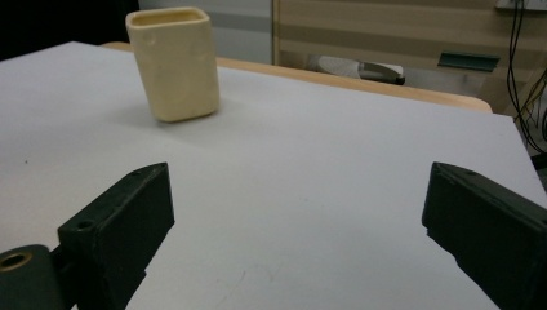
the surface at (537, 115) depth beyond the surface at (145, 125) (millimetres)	869
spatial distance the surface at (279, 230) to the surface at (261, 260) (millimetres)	27
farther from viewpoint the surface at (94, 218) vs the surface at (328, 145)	surface at (328, 145)
